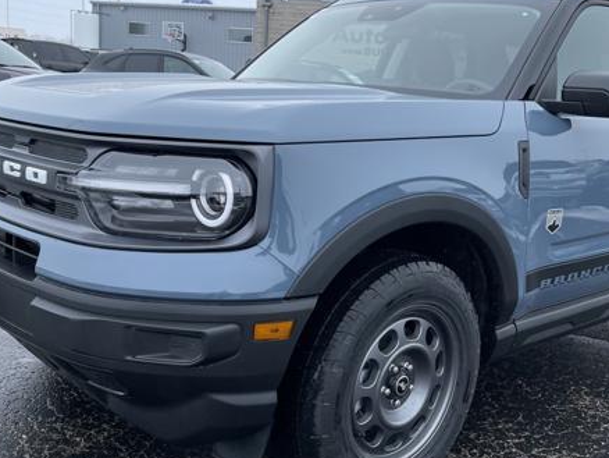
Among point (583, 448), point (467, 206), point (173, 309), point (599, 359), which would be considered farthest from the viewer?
point (599, 359)

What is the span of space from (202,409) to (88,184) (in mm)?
666

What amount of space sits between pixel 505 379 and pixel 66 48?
19.4 meters

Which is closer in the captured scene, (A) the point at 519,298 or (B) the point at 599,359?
(A) the point at 519,298

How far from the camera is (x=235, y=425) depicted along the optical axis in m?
2.04

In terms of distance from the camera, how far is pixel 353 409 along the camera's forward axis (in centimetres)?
227

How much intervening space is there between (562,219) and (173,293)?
1562 mm

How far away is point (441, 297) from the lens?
237 cm

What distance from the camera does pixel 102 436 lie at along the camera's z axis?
289 centimetres

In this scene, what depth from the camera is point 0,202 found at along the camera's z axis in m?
2.35

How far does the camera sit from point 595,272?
3.06m

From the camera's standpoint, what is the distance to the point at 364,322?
2161mm

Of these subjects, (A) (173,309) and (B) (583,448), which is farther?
(B) (583,448)

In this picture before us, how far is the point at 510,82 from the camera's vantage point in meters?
2.70

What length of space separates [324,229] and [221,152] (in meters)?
0.34

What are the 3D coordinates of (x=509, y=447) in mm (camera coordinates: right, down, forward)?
(810, 863, 2918)

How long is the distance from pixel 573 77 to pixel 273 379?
1545mm

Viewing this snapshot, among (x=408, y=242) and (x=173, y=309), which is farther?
(x=408, y=242)

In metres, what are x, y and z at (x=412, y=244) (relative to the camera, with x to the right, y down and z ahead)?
(0.36, 0.05, 2.50)

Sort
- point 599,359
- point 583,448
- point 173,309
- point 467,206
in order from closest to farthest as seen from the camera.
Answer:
1. point 173,309
2. point 467,206
3. point 583,448
4. point 599,359

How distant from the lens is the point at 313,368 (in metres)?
2.13

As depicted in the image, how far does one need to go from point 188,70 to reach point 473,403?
371 inches

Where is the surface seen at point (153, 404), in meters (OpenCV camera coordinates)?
(-0.41, 0.47, 2.06)
